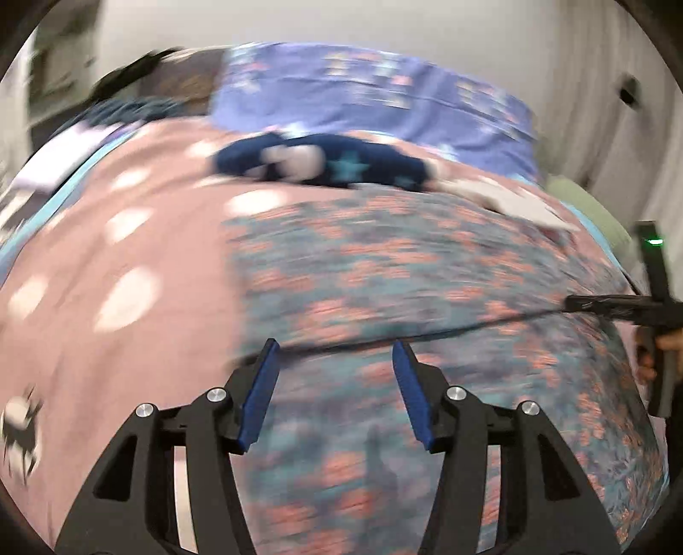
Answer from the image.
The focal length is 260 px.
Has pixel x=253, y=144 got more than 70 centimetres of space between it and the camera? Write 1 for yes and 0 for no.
0
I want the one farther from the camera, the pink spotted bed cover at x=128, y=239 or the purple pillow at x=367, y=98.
It would be the purple pillow.
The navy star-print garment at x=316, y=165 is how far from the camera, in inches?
Roughly 14.7 inches from the viewpoint.
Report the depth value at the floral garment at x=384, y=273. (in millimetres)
210 millimetres, roughly.
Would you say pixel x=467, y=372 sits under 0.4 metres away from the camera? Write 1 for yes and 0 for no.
1
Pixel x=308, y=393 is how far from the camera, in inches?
The depth is 5.0 inches.
